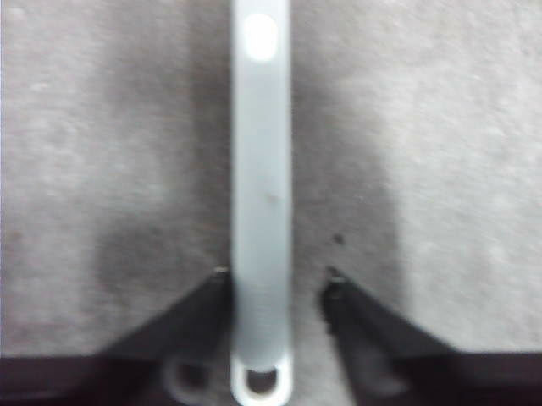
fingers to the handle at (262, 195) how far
0.030 m
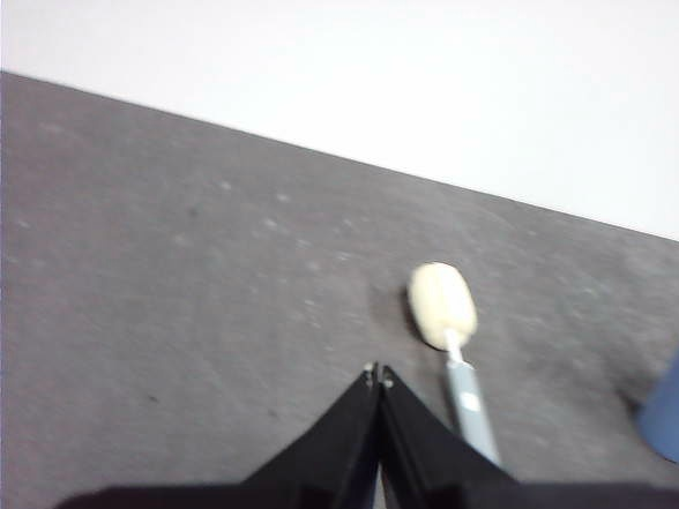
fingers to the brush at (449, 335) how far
0.313 m
